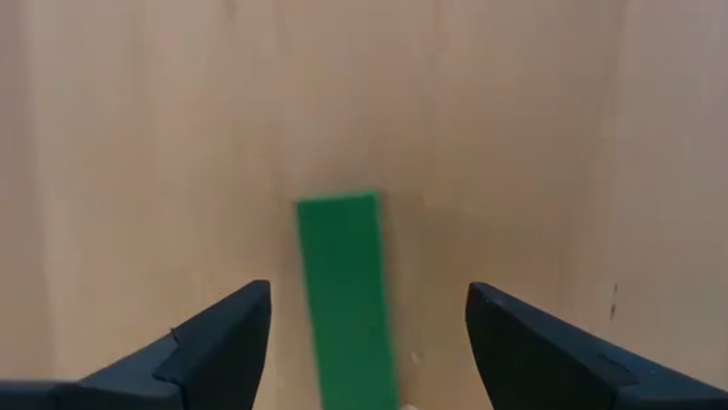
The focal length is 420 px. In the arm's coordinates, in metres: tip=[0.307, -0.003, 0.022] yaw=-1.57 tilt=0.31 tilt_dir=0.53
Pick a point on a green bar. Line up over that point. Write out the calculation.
Green bar: pixel (339, 220)
Where the gripper would land: (374, 286)
Error right in the picture ~ -0.011 m
Error up in the picture ~ 0.021 m
Picture right, in the arm's axes = (cos(yaw), sin(yaw)) = (cos(-1.57), sin(-1.57)) = (0.001, -1.000)
Picture up, in the arm's axes = (-sin(yaw), cos(yaw)) = (1.000, 0.001)
Move = error right * picture right + error up * picture up = -0.011 * (0.001, -1.000) + 0.021 * (1.000, 0.001) = (0.021, 0.011) m
New position = tip + move = (0.307, -0.003) + (0.021, 0.011) = (0.328, 0.008) m
Length of the move = sqrt(0.021**2 + 0.011**2) = 0.024 m
Lined up already (within 0.02 m)? 0.024 >= 0.02, so no
